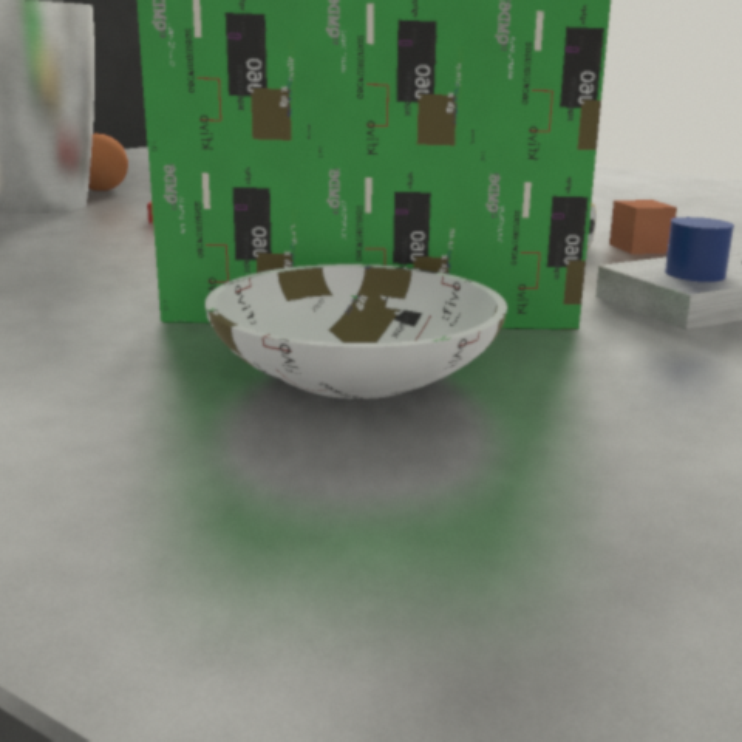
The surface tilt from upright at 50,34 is 3°.
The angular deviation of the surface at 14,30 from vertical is 3°.
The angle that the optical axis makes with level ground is 20°.
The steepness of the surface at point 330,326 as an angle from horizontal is 35°.
